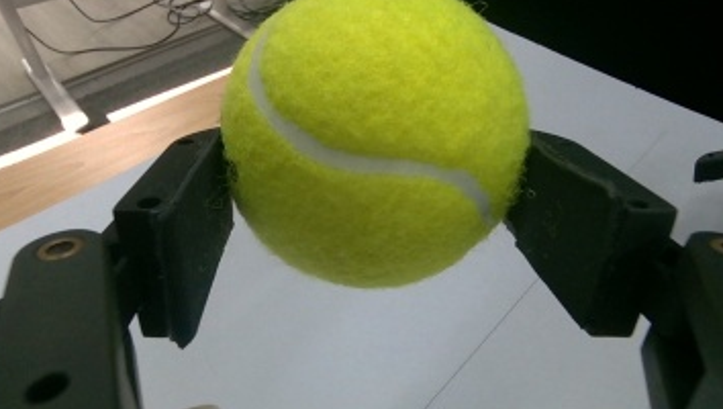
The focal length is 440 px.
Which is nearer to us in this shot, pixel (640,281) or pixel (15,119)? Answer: Pixel (640,281).
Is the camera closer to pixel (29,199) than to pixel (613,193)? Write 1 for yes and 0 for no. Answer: 0
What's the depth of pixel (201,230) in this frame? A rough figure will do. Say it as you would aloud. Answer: Eighty-four millimetres.
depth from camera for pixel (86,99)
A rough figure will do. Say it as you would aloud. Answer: One thousand five hundred ten millimetres.
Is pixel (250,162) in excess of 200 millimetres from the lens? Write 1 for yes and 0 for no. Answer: 0
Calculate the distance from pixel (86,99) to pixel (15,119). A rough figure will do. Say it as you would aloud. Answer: Two hundred twenty-eight millimetres.
